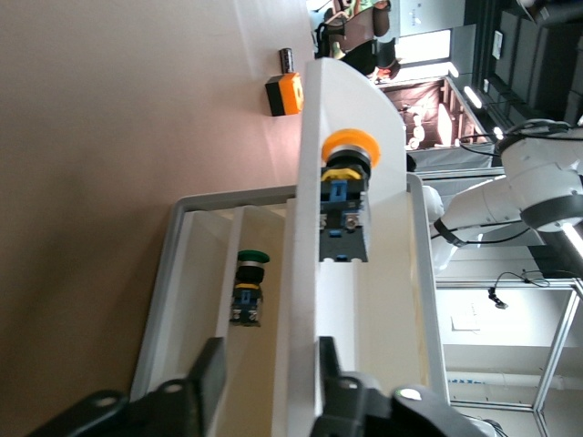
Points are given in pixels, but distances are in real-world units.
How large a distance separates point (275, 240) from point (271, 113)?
512 mm

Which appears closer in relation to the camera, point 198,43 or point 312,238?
point 312,238

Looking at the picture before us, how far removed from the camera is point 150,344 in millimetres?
357

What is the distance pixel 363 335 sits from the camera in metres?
0.328

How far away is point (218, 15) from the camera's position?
57.9 cm

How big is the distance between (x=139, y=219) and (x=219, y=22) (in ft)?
1.290

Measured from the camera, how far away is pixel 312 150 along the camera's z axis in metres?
0.192

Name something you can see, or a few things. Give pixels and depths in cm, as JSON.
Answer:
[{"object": "green-capped button", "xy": [248, 287], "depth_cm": 36.0}]

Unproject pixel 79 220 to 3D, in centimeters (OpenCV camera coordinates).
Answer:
(-18.3, -0.1, 29.8)

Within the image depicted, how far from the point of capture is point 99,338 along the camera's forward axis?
0.312 meters

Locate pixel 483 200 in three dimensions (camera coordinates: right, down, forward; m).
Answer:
(0.381, -0.044, 0.707)

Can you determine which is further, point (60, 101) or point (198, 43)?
point (198, 43)

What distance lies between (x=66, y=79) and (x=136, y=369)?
27.7 centimetres

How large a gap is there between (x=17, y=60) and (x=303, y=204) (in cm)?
24.5

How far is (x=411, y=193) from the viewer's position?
35.9cm

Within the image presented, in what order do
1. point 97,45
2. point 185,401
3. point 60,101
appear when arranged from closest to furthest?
point 185,401 → point 60,101 → point 97,45

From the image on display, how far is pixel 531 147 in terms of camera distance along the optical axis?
588 mm

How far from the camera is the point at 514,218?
2.190 feet
